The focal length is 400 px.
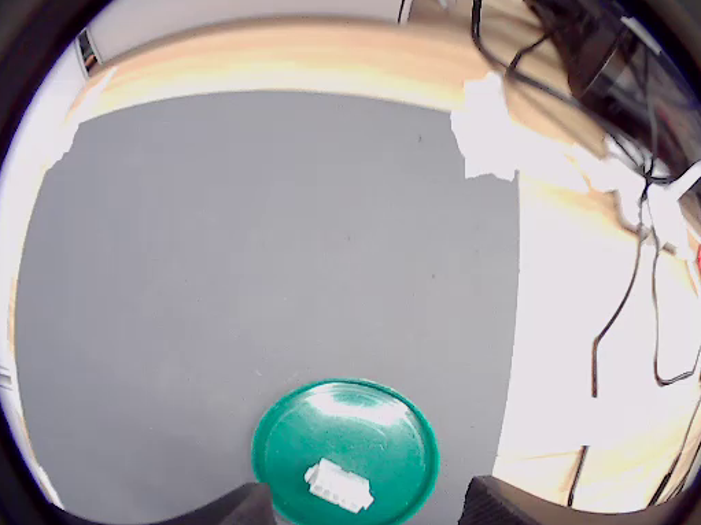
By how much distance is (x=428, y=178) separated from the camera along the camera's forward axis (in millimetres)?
195

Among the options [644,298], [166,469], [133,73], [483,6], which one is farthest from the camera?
[483,6]

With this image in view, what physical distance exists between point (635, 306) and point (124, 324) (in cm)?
31.4

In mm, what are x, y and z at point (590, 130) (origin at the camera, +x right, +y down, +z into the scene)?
(181, -107, 216)

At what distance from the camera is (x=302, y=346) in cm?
17.3

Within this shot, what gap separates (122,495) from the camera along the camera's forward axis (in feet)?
0.457

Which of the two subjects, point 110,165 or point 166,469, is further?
point 110,165

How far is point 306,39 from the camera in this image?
224 mm

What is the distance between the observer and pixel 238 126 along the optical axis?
0.202m

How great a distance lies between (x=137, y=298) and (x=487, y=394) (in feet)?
0.612

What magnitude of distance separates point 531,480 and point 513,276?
117 millimetres

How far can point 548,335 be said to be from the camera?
6.98 inches

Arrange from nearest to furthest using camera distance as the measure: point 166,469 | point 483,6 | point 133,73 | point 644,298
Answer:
point 166,469
point 644,298
point 133,73
point 483,6

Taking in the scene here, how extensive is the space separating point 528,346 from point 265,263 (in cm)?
13.7

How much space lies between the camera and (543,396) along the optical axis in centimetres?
16.9

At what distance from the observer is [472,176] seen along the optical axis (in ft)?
0.647

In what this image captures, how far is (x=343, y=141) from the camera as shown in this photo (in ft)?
0.654

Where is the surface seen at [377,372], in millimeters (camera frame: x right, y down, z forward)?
(12, 49, 171)

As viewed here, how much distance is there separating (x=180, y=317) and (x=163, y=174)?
0.281 feet

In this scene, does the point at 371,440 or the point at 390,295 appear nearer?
the point at 371,440

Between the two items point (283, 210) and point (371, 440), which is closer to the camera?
point (371, 440)

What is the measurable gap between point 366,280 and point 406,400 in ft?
0.192

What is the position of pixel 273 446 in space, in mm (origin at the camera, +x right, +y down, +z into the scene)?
(-36, 83, 156)
